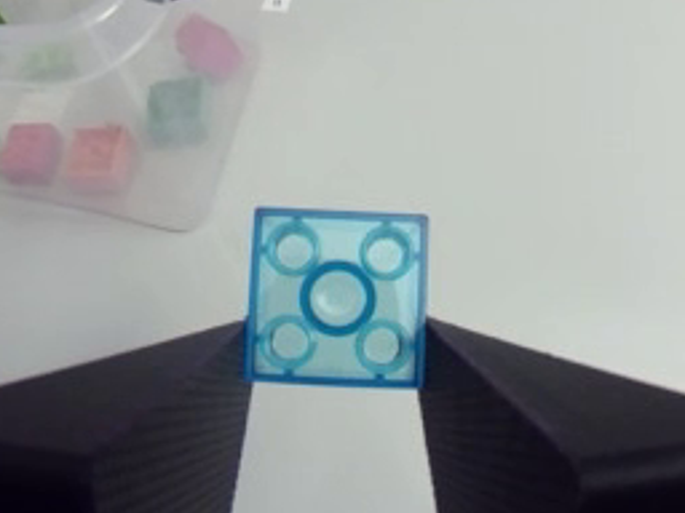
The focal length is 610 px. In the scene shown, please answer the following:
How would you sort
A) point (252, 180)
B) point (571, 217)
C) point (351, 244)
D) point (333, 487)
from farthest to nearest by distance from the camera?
point (252, 180) > point (571, 217) > point (333, 487) > point (351, 244)

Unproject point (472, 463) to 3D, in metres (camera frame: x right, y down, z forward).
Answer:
(0.016, 0.027, 0.073)

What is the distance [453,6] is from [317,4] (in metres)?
0.092

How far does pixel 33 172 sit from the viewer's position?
0.295 m

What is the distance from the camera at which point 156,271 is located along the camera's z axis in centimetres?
31.2

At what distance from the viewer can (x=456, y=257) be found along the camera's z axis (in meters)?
0.306

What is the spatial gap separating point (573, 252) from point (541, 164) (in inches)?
2.16

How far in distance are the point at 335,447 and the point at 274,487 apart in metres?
0.034

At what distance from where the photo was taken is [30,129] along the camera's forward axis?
9.44 inches

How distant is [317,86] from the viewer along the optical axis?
35.3cm

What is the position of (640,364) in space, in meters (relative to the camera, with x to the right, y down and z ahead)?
(0.148, 0.058, 0.276)

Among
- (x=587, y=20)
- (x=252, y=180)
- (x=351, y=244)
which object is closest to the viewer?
(x=351, y=244)

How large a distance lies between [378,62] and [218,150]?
111 mm

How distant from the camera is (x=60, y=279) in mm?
313

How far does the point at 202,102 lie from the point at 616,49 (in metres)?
0.269

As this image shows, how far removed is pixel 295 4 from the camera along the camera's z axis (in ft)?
1.251

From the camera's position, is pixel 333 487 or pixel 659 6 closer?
pixel 333 487

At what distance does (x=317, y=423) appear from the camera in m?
0.278

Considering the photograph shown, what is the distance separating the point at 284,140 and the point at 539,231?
0.149 m

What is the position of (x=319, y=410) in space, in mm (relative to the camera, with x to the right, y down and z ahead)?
(-11, 73, 281)

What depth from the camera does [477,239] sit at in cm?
30.9

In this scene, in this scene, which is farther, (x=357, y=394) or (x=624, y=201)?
(x=624, y=201)

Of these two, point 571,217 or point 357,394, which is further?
point 571,217
